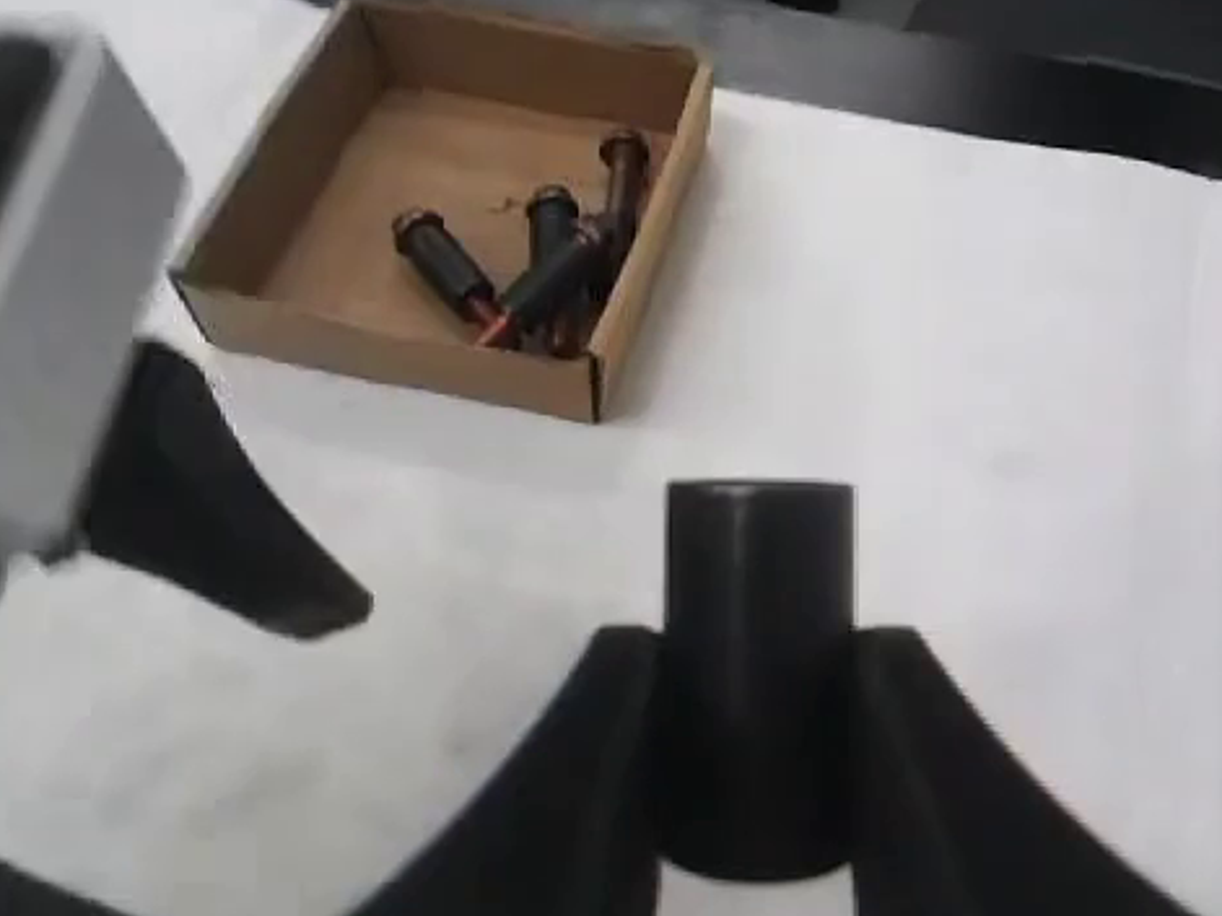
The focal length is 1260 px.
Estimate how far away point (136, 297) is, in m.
0.159
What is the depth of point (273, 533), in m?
0.258
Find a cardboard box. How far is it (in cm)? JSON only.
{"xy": [395, 346], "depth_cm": 43.3}
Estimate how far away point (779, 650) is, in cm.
10.8
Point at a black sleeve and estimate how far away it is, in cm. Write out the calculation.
Pixel: (756, 556)
Edge pixels: (748, 881), (756, 481)
Apparent size = sqrt((756 - 748)**2 + (881 - 481)**2) = 400 px
True size ~ 3.3 cm
Distance = focal length * true size / apparent size = 1260 * 3.3 / 400 = 10.4 cm
